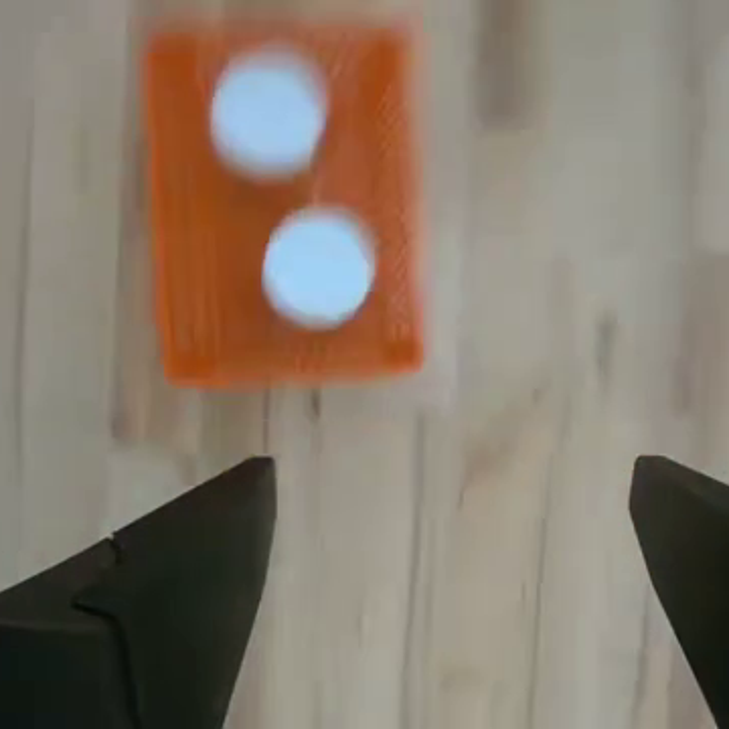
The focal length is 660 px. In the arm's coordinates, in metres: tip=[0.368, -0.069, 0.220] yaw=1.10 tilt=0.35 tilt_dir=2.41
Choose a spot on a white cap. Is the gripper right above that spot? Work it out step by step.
White cap: pixel (320, 264)
Spot straight below the gripper: (371, 394)
Gap right in the picture ≈ -0.025 m
Gap up in the picture ≈ 0.057 m
Picture right, in the arm's axes = (cos(yaw), sin(yaw)) = (cos(1.10), sin(1.10)) = (0.454, 0.891)
Picture up, in the arm's axes = (-sin(yaw), cos(yaw)) = (-0.891, 0.454)
Move = gap right × picture right + gap up × picture up = -0.025 × (0.454, 0.891) + 0.057 × (-0.891, 0.454) = (-0.062, 0.004) m
Goal = tip + move = (0.368, -0.069) + (-0.062, 0.004) = (0.306, -0.065) m
Distance to move = √((-0.062)² + 0.004²) = 0.062 m
Lined up (within 0.02 m)? 0.062 ≥ 0.02, so no
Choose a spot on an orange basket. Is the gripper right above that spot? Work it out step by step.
Orange basket: pixel (217, 213)
Spot straight below the gripper: (371, 394)
Gap right in the picture ≈ -0.070 m
Gap up in the picture ≈ 0.083 m
Picture right, in the arm's axes = (cos(yaw), sin(yaw)) = (cos(1.10), sin(1.10)) = (0.454, 0.891)
Picture up, in the arm's axes = (-sin(yaw), cos(yaw)) = (-0.891, 0.454)
Move = gap right × picture right + gap up × picture up = -0.070 × (0.454, 0.891) + 0.083 × (-0.891, 0.454) = (-0.106, -0.025) m
Goal = tip + move = (0.368, -0.069) + (-0.106, -0.025) = (0.262, -0.094) m
Distance to move = √((-0.106)² + (-0.025)²) = 0.109 m
Lined up (within 0.02 m)? 0.109 ≥ 0.02, so no
